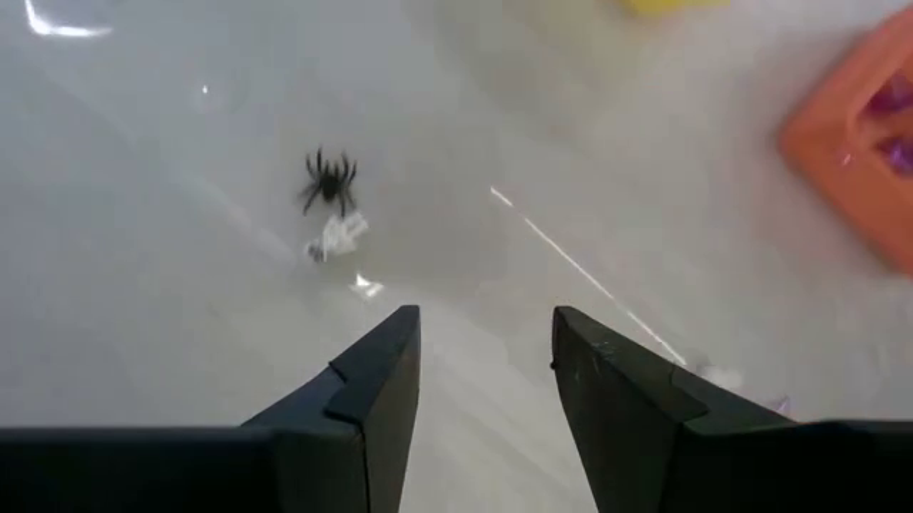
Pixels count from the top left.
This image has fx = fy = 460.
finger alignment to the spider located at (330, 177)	Left by 73 millimetres, then up by 10 millimetres
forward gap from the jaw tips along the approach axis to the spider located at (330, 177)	137 millimetres
